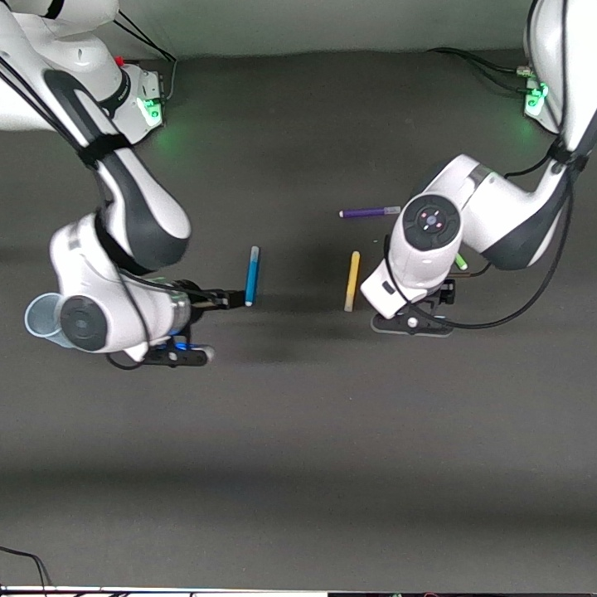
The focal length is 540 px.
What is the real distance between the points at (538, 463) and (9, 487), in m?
0.977
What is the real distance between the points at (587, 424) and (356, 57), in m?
0.974
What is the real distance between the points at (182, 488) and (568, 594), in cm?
69.7
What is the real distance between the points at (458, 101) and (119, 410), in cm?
100.5
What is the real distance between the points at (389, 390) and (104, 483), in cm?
55.9
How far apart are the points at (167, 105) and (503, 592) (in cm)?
124.4
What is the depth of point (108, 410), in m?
1.048
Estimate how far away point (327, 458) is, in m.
1.005
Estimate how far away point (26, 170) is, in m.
1.259
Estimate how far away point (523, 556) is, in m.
0.935
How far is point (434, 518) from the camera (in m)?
0.965
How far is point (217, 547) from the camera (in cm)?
96.1
